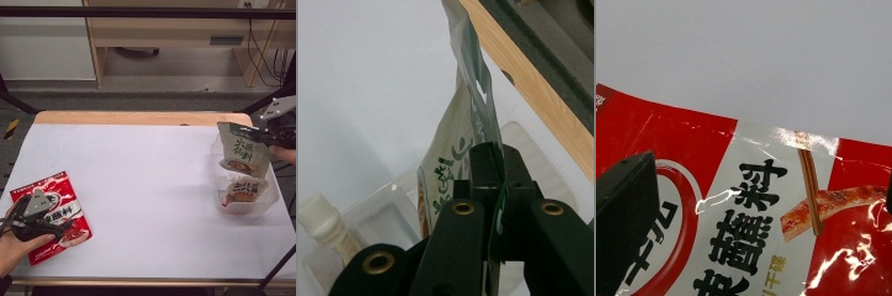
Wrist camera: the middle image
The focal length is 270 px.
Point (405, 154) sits 13.4 in from the camera.
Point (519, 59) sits 18.8 in from the camera.
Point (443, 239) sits 2.4 in from the camera.
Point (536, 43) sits 54.0 in from the camera.
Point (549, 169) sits 11.3 in from the camera.
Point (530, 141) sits 11.5 in from the camera.
